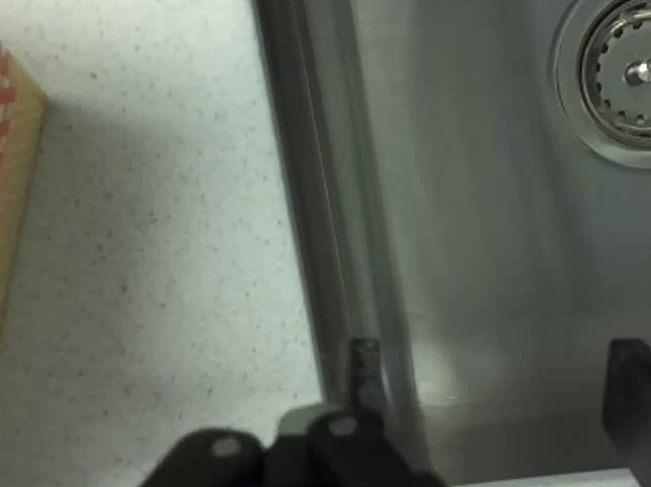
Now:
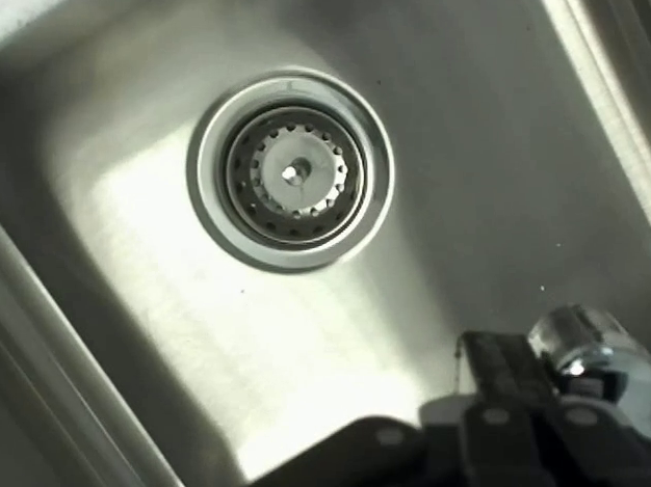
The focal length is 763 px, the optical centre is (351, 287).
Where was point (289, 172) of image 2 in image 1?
[645, 65]
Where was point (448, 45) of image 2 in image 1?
out of view
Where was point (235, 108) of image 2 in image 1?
out of view
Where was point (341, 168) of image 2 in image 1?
out of view
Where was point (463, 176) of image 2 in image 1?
out of view
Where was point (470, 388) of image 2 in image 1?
on the gripper
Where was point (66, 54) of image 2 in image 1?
out of view
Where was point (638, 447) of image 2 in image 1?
on the gripper
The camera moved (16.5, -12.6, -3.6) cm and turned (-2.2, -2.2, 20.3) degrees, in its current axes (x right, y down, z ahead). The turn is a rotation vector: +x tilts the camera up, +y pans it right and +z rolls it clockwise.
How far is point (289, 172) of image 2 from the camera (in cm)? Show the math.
Match in image 1: (645, 65)
Lens distortion: small
Corrected for the turn = (645, 65) rotated by (2.2, 2.2, -20.3) degrees = (579, -66)
Shift in x = 579 - 289 = 290 px
Pixels from centre = 579 - 351 = 228 px
Depth = (focal length × move right - pixels from centre × move ahead) / shift = (763 × 16.5 - 228 × (-3.6)) / 290 = (12589.5 - (-820.8)) / 290 = 13410.3 / 290 = 46.2 cm
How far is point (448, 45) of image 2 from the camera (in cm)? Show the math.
Match in image 1: out of view, so can't triangulate
Depth ≈ 42.6 cm
